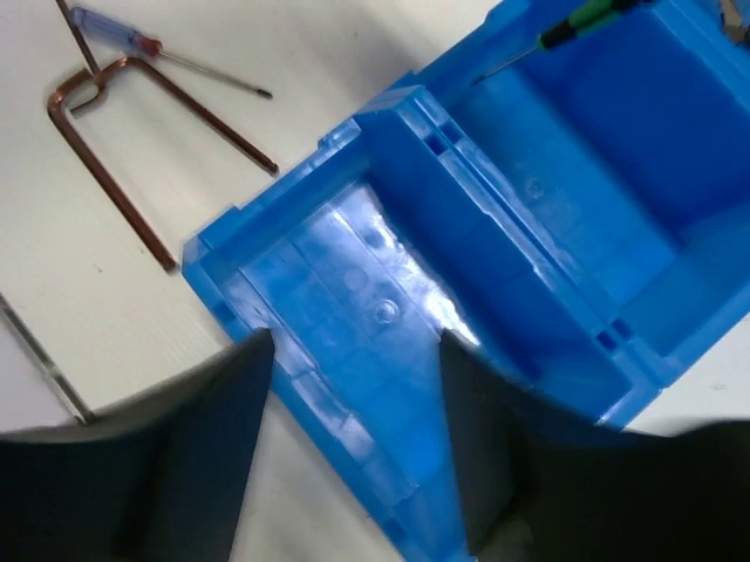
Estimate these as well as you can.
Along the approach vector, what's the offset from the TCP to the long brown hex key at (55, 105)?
About 25.4 centimetres
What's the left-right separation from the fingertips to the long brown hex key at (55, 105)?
Left 24.7 centimetres
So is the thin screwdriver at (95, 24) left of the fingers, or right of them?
Left
